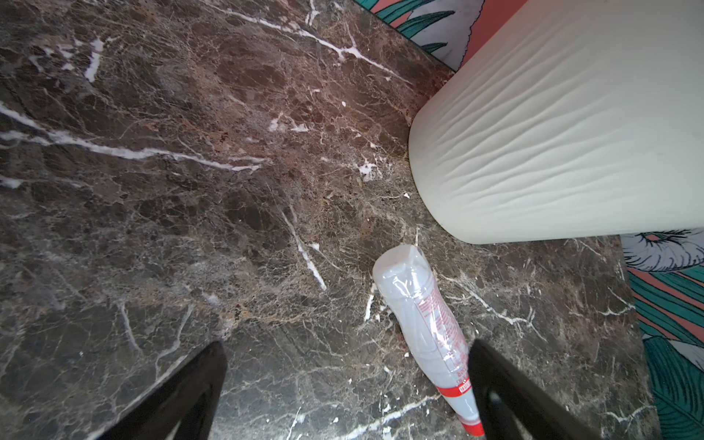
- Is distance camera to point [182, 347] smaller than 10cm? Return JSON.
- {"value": false}
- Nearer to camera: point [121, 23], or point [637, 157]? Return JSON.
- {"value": "point [637, 157]"}
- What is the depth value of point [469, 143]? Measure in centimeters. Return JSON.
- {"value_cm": 25.1}
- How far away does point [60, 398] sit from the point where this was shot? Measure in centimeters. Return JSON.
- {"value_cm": 15.5}
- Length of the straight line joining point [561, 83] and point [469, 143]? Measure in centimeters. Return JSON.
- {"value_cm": 8.2}
